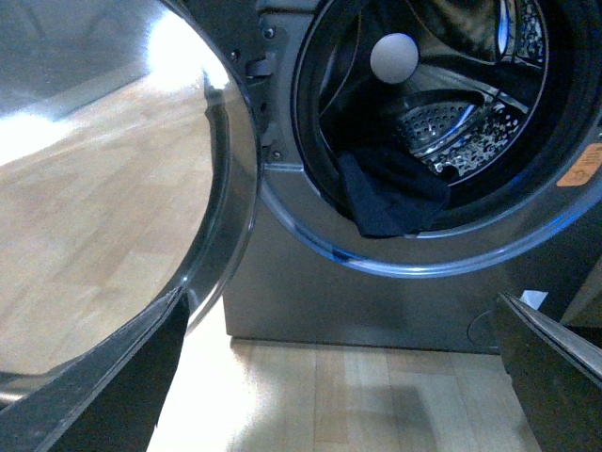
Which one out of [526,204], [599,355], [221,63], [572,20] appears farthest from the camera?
[526,204]

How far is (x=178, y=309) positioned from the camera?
0.092 m

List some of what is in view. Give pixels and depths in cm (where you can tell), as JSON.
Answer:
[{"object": "ball", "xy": [394, 56]}, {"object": "perforated steel drum", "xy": [451, 132]}, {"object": "door glass", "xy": [114, 188]}, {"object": "wooden floor", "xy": [376, 396], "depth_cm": 68.7}]

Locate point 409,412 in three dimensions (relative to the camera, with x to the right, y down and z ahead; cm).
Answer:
(19.6, 32.6, 67.1)

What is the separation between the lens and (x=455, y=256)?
58.7 centimetres

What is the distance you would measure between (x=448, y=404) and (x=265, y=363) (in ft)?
1.124

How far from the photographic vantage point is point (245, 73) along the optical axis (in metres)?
0.389

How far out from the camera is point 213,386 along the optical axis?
0.674 m

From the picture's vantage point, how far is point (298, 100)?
0.482 meters

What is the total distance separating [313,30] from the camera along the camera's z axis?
0.435 m

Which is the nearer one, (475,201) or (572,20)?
(572,20)

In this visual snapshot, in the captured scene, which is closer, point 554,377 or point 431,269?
point 554,377

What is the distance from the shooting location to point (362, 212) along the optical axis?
1.808 feet

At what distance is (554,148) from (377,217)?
25.6 centimetres

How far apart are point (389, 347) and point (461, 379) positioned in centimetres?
15.7

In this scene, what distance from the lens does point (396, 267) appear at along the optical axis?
59.8cm

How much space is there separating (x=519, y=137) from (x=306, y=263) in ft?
1.211

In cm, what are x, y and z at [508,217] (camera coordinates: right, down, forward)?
(30.8, -2.1, 55.3)
